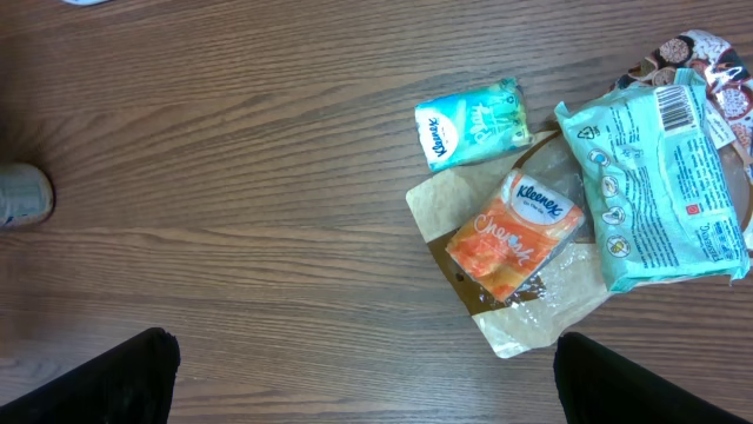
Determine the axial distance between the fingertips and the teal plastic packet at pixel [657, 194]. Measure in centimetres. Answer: approximately 13.3 centimetres
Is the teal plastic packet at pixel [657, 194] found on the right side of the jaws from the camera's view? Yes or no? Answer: yes
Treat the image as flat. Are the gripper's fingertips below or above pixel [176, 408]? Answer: above
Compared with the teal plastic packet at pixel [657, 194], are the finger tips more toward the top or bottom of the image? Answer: bottom
